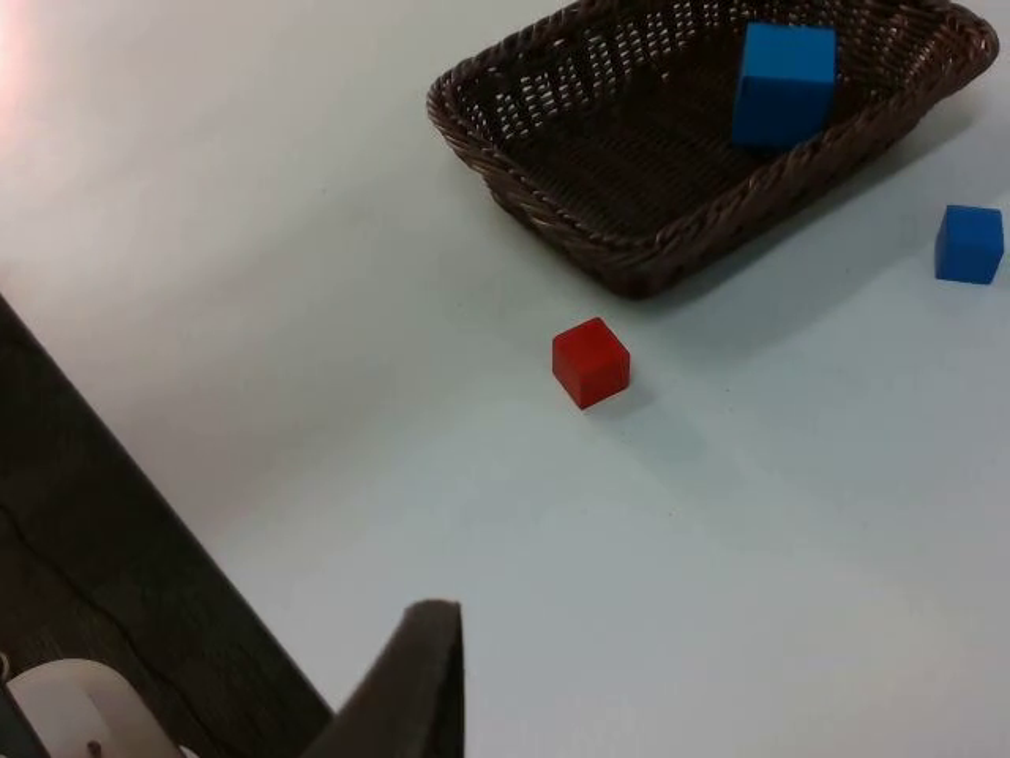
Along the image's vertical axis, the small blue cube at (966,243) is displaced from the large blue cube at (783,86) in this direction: down.
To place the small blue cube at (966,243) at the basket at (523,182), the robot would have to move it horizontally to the left in the image.
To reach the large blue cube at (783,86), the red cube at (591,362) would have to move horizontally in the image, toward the right.
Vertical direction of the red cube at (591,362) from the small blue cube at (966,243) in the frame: down
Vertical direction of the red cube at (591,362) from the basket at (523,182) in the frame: down
